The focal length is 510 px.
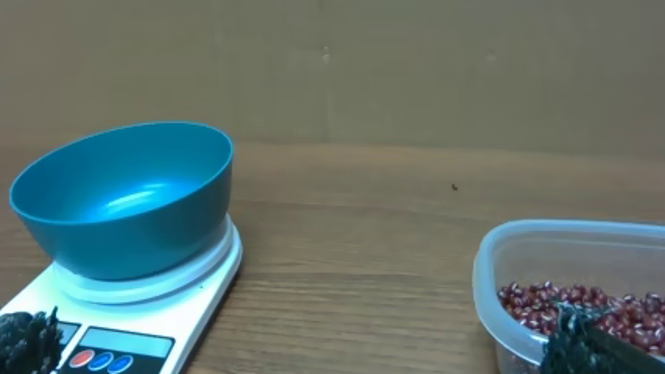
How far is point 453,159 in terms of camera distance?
0.59 m

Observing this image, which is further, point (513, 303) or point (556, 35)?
point (556, 35)

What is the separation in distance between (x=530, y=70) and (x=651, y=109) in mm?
131

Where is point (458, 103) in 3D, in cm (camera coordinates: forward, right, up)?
(59.3, 14.6, 9.8)

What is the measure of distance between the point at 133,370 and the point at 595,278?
0.30 metres

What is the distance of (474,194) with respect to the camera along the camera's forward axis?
519 mm

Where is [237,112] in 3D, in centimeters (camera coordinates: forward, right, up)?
(66.5, -12.7, 9.9)

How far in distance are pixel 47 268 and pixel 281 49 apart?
0.36 m

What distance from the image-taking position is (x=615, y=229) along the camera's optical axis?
0.33 meters

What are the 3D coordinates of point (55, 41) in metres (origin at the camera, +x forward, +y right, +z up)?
(0.681, -0.393, 0.206)

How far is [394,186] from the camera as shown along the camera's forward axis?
54.0cm

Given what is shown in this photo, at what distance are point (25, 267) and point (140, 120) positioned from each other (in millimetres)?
313

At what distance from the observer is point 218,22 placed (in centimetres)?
61.5

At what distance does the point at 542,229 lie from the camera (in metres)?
0.33

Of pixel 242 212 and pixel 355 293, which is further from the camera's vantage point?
pixel 242 212

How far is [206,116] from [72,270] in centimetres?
36.6

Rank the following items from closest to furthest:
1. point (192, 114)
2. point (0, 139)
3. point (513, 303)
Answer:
point (513, 303)
point (192, 114)
point (0, 139)

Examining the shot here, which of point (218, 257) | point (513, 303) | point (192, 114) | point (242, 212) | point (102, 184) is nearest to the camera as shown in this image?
point (513, 303)

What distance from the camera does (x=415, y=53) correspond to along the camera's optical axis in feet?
1.90

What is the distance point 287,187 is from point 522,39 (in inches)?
11.80

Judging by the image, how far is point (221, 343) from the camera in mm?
355

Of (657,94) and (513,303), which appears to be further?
(657,94)

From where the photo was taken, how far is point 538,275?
34.2 cm
